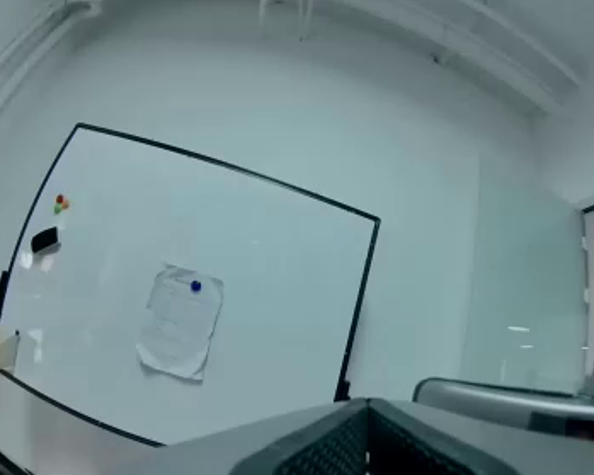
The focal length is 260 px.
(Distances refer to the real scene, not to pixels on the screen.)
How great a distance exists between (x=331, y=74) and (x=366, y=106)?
0.32 metres

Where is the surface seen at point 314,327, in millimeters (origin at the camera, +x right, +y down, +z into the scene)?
(44, 267, 735)

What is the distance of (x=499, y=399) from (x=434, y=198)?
1410 mm

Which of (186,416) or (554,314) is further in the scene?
(554,314)

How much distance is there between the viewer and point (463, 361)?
36.84 inches

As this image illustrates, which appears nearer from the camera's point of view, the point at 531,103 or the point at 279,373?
the point at 279,373

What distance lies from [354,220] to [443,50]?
1.91m

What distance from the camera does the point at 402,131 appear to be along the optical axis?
1409 mm

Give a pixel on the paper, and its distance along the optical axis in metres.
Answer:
(181, 320), 0.701 metres

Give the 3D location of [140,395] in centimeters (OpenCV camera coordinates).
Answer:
(-47.1, 42.7, 63.2)

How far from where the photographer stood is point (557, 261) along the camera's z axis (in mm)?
963

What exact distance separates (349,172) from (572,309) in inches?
58.82

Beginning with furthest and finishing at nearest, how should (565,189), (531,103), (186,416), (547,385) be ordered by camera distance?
(531,103) > (565,189) > (547,385) > (186,416)

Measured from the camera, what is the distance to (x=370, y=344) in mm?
1035

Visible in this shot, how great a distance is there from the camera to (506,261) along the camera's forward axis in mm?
1021

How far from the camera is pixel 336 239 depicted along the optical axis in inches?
32.01

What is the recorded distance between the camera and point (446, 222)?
1246 mm

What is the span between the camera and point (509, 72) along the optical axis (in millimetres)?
1364
